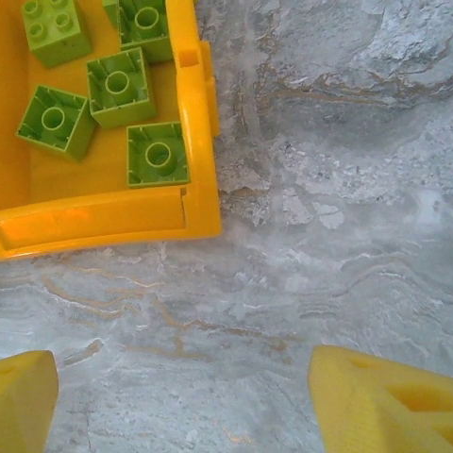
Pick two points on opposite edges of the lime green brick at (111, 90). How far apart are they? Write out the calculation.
Physical span ≈ 3.4 cm
Edges: (88, 95), (151, 82)
Span in pixels = √((151 - 88)² + (95 - 82)²) = 64 px
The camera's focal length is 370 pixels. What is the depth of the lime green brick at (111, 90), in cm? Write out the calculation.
Depth = focal length × physical span / span in pixels = 370 × 3.4 / 64 = 19.7 cm
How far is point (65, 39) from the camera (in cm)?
20.7
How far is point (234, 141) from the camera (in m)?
0.202
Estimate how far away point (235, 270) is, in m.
0.192
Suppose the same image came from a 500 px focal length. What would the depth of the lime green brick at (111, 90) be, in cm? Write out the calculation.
Depth = focal length × physical span / span in pixels = 500 × 3.4 / 64 = 26.6 cm
